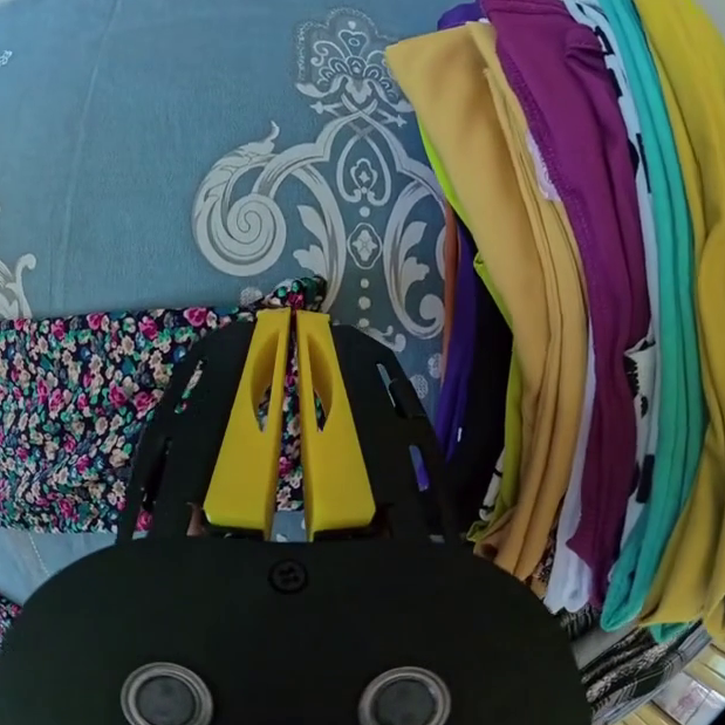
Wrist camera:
Tell which is farther away: point 165,101 or point 446,110. Format: JSON Answer: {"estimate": "point 165,101"}
Straight-line distance, point 459,66 to point 446,110, in millimetres? Format: JSON Answer: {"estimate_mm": 33}
Point 459,66 further away than point 75,376? Format: JSON Answer: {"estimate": false}
For this image, determine the depth of point 93,63. [millimetres] Format: JSON Answer: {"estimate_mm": 112}
Figure out whether point 369,484 or point 32,123 is nearer the camera. Format: JSON Answer: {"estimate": "point 369,484"}
Calculate the distance from point 75,376 to point 165,101. [millimetres] Format: JSON Answer: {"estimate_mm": 183}
